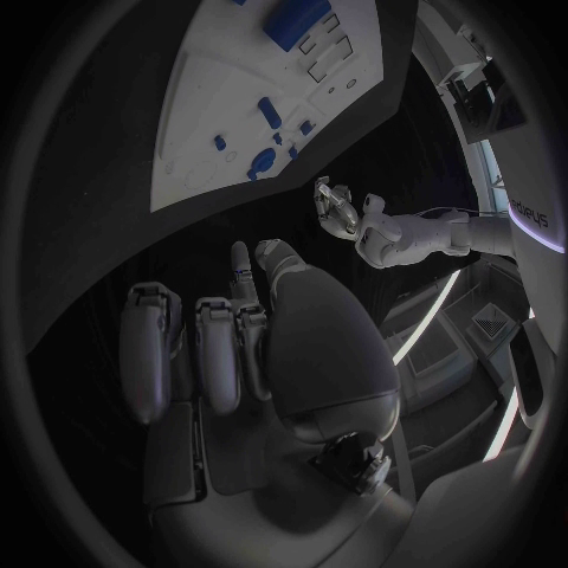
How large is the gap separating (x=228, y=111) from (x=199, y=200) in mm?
208

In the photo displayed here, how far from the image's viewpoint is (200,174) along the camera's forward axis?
22.9cm

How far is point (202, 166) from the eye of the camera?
214 millimetres

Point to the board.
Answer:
(226, 107)

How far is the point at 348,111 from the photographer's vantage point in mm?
307

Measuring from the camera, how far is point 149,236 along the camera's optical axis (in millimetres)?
262

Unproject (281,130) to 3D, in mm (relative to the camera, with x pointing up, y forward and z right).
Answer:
(233, 252, 3)

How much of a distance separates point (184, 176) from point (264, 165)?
0.180 meters

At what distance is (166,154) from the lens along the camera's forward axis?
0.432 ft

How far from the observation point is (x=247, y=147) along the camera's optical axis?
24.0 cm

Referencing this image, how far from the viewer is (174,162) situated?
16.6 cm

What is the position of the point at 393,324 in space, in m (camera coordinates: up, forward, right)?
(-0.670, 2.673, 2.280)

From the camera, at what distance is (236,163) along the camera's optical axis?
27.2 centimetres

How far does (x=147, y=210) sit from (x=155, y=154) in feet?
0.331

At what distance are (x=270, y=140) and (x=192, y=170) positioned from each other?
0.156 meters
